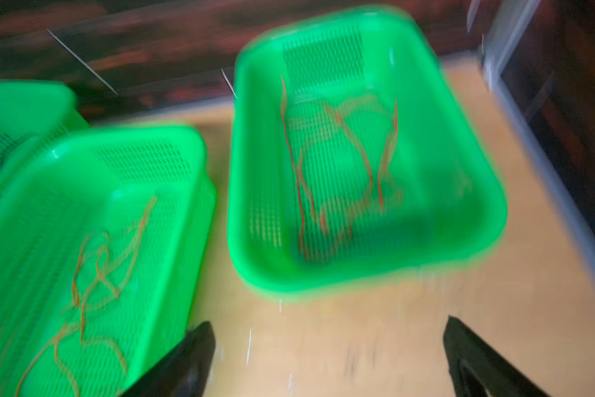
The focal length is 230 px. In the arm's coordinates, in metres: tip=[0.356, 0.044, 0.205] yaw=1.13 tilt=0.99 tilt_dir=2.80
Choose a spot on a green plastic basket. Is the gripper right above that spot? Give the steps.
Green plastic basket: pixel (355, 57)
Where the gripper would land: (350, 336)
Error right in the image ≈ 0.034 m
Error up in the image ≈ 0.391 m
Image right, in the arm's axes = (cos(yaw), sin(yaw)) = (cos(1.13), sin(1.13)) = (0.427, 0.904)
Image up, in the arm's axes = (-sin(yaw), cos(yaw)) = (-0.904, 0.427)
Move = error right · image right + error up · image up = 0.034 · (0.427, 0.904) + 0.391 · (-0.904, 0.427) = (-0.339, 0.198) m
Target = tip + move = (0.356, 0.044) + (-0.339, 0.198) = (0.017, 0.242) m
Length of the move = √((-0.339)² + 0.198²) = 0.393 m
Lined up (within 0.02 m)? 0.393 ≥ 0.02, so no
